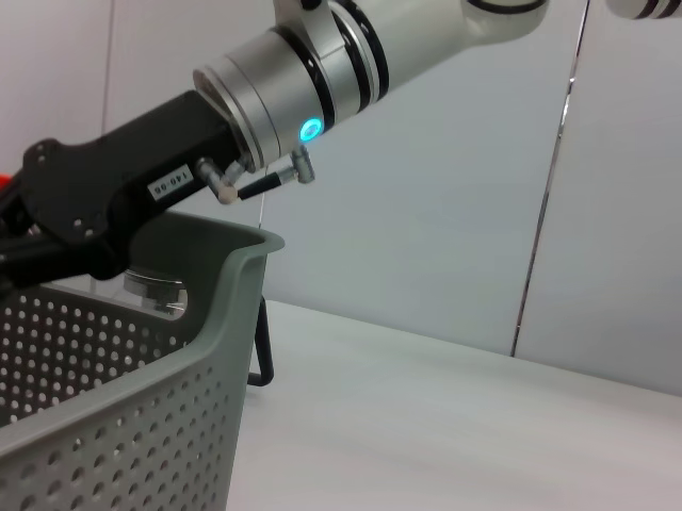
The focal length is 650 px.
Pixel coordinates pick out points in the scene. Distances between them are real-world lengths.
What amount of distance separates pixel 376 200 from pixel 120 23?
41.6cm

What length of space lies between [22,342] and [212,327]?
0.21 meters

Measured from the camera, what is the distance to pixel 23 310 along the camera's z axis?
412mm

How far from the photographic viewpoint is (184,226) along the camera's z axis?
36.7cm

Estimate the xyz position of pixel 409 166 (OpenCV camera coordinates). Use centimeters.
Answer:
(10.0, -12.4, 86.2)

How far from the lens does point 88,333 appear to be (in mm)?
403

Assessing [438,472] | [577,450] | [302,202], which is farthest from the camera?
[302,202]

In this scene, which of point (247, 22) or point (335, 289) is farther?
point (335, 289)

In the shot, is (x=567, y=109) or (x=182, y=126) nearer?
(x=182, y=126)

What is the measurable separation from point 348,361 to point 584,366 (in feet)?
1.03

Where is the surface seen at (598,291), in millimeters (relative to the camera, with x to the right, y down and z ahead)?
(326, 39, 808)

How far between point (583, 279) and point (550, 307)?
5.3 cm

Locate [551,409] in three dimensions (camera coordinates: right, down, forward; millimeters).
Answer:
(225, 155, 678)

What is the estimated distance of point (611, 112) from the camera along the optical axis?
2.545 ft

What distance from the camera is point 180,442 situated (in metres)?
0.27

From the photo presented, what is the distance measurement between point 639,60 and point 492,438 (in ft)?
1.57

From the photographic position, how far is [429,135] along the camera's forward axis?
849 millimetres

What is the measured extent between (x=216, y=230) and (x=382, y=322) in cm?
57.0

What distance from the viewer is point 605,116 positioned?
0.78 m

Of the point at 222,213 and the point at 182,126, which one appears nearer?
the point at 182,126

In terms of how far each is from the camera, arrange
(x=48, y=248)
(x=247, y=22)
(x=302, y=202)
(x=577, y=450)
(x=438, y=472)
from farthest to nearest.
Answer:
1. (x=302, y=202)
2. (x=247, y=22)
3. (x=577, y=450)
4. (x=438, y=472)
5. (x=48, y=248)

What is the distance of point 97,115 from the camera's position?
56.0 cm

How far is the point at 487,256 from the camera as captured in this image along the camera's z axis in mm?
842
